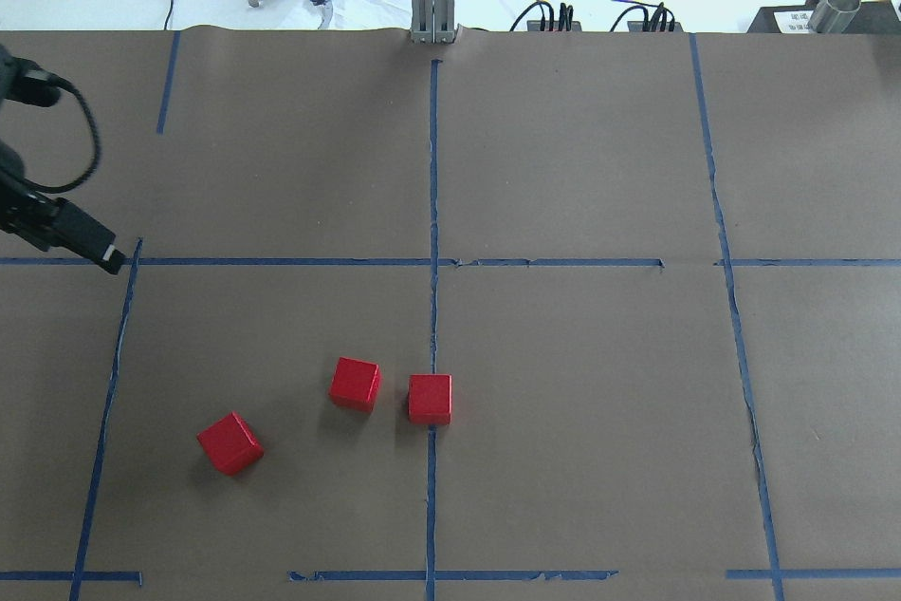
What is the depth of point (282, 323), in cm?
86.4
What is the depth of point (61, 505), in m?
0.782
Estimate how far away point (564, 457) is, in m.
0.805
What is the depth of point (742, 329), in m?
0.862
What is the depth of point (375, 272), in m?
0.891
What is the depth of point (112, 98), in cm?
98.7
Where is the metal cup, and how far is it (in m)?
(829, 16), 1.071 m
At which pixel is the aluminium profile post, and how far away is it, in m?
(432, 22), 0.992 m
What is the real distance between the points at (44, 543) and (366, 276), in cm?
49.3
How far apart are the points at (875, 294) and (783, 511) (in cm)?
33.3
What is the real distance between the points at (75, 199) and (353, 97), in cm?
42.0
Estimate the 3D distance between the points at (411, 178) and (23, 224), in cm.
50.6
